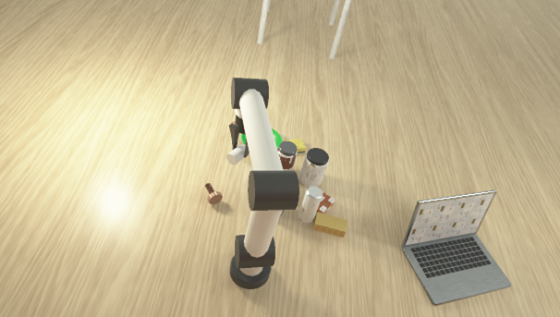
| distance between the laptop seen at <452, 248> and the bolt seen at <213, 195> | 2.7 feet |
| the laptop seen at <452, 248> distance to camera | 4.6 feet |
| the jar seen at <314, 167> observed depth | 4.7 feet |
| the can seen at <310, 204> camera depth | 4.3 feet |
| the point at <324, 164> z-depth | 4.7 feet |
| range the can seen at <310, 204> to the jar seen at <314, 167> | 0.5 feet |
